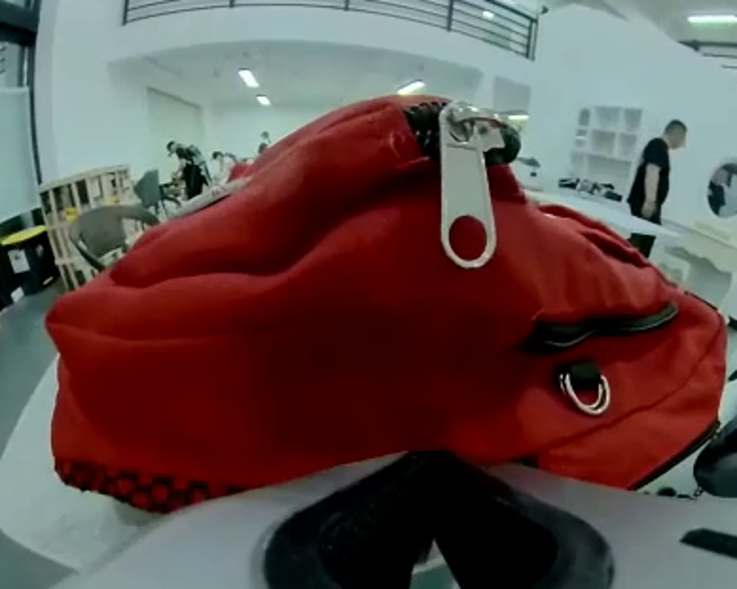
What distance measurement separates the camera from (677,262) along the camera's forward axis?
70.51 inches

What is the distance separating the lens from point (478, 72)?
3.623 metres

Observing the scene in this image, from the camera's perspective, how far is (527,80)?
3628mm

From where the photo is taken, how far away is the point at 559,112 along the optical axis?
3.150m

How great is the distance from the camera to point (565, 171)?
10.556 ft

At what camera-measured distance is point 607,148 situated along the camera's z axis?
2.569m

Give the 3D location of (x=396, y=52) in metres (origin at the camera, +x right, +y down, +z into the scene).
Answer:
(0.251, -3.385, 3.367)

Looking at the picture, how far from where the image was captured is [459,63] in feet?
11.398

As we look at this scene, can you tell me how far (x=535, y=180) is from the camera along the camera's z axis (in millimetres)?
3636

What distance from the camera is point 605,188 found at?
258.7cm

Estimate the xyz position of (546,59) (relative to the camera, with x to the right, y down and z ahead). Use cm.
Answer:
(251.6, -371.1, 318.7)
